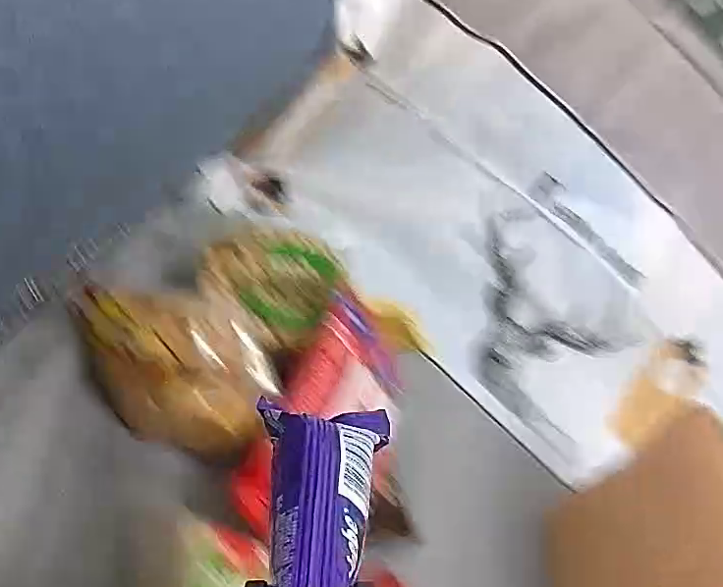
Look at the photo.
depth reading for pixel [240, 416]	11.2 in
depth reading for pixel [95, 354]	10.8 in
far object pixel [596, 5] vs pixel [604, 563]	pixel [596, 5]
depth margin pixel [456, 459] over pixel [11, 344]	7.4 in
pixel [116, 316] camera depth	10.8 in
